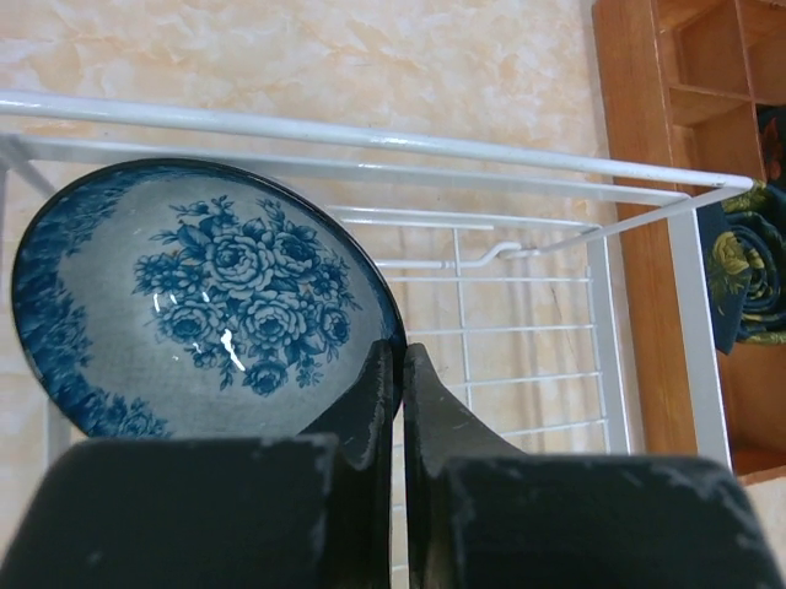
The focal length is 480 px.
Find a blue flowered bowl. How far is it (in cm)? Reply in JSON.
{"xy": [192, 301], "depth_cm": 16.7}
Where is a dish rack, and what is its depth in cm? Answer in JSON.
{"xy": [426, 270], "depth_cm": 28.5}
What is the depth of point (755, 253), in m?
0.303
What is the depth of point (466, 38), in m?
0.317
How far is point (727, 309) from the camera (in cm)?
27.2
